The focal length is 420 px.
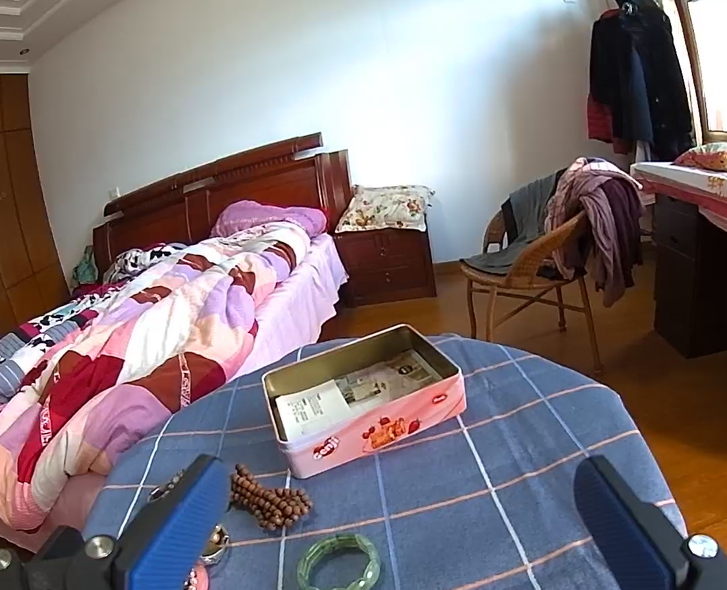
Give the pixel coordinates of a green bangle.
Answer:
(339, 568)

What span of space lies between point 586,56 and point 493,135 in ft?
2.963

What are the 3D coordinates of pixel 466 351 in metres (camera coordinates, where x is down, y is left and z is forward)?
(0.072, -0.132, 0.515)

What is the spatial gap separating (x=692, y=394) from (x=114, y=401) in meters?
1.684

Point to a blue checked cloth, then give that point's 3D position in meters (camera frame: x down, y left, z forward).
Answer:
(478, 555), at (0.183, -0.079, 0.241)

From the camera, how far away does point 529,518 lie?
25.9 cm

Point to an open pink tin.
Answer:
[366,404]

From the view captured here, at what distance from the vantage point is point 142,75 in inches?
96.31

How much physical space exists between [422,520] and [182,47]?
124.60 inches

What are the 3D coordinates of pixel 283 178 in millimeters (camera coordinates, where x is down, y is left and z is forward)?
(-709, 488, 2407)

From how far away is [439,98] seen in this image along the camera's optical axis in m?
2.334

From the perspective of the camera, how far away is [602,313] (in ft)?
5.731

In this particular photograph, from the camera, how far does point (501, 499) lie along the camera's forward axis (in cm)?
28.9

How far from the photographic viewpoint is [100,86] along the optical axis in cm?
248.5

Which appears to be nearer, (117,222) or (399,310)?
(399,310)

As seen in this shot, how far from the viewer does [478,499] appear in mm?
297

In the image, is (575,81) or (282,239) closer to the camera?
(282,239)

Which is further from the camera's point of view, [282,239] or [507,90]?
[507,90]

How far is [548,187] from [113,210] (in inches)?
113.14

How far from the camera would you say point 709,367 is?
46.04 inches
